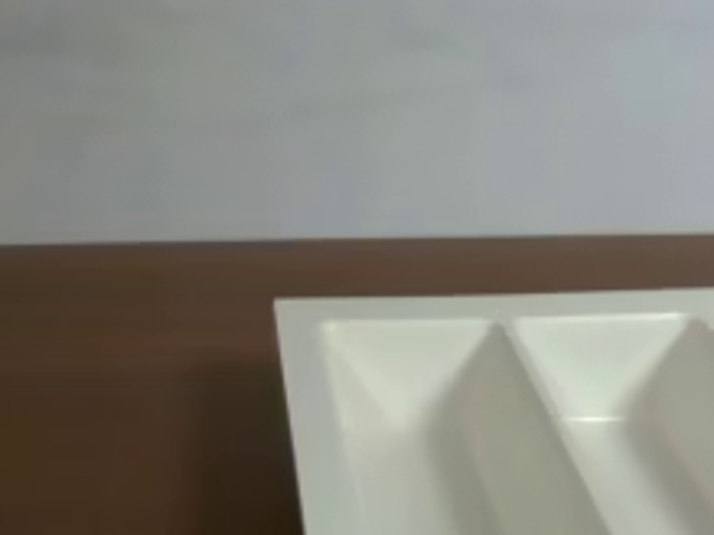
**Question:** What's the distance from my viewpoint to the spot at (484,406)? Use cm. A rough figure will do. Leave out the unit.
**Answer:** 43

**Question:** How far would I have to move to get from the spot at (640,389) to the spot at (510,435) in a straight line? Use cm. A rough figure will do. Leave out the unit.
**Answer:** 8

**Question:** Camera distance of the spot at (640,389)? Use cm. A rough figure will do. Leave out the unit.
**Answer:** 46

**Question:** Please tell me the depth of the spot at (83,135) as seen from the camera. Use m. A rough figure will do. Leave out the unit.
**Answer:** 0.59

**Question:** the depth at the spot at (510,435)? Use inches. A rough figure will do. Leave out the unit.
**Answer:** 16

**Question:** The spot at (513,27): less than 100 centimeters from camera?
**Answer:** Yes.

